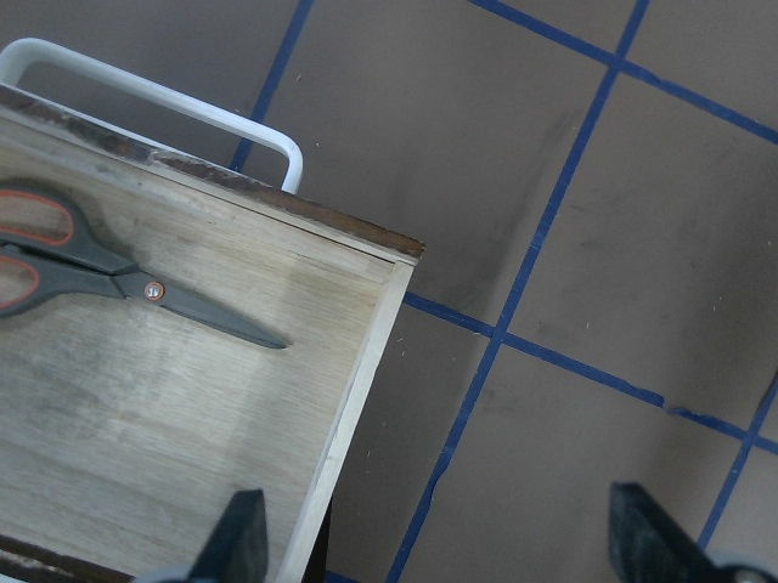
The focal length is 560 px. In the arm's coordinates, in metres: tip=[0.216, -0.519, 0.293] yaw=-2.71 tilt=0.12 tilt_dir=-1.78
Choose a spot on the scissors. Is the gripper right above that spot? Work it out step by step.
Scissors: at (52, 260)
Going straight down, the gripper lands at: (384, 362)
Error right in the image ≈ -0.190 m
Error up in the image ≈ 0.079 m
Image right, in the arm's axes = (cos(yaw), sin(yaw)) = (cos(-2.71), sin(-2.71)) = (-0.908, -0.418)
Image up, in the arm's axes = (-sin(yaw), cos(yaw)) = (0.418, -0.908)
Move = error right × image right + error up × image up = -0.190 × (-0.908, -0.418) + 0.079 × (0.418, -0.908) = (0.206, 0.008) m
New position = tip + move = (0.216, -0.519) + (0.206, 0.008) = (0.422, -0.511) m
Distance to move = √(0.206² + 0.008²) = 0.206 m
Lined up (within 0.02 m)? 0.206 ≥ 0.02, so no
